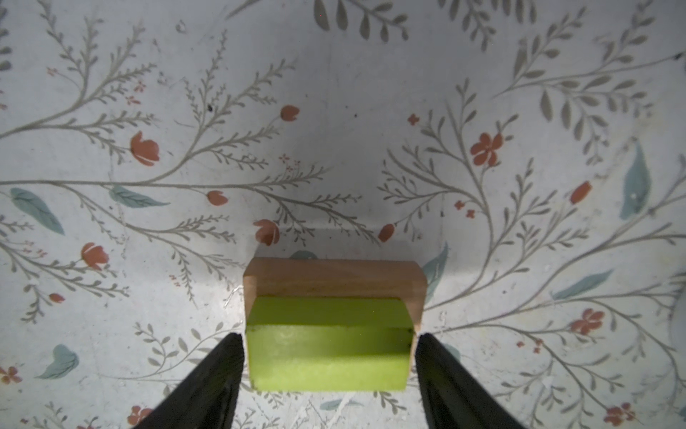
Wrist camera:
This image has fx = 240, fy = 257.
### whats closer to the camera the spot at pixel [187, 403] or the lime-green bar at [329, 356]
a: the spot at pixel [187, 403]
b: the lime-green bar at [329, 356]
a

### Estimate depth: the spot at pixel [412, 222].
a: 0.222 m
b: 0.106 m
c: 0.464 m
b

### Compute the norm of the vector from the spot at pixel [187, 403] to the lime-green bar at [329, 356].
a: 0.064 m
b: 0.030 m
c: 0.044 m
c

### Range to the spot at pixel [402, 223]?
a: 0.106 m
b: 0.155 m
a

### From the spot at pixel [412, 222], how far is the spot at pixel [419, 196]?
0.011 m

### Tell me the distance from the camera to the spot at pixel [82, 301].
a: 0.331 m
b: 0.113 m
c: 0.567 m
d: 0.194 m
b

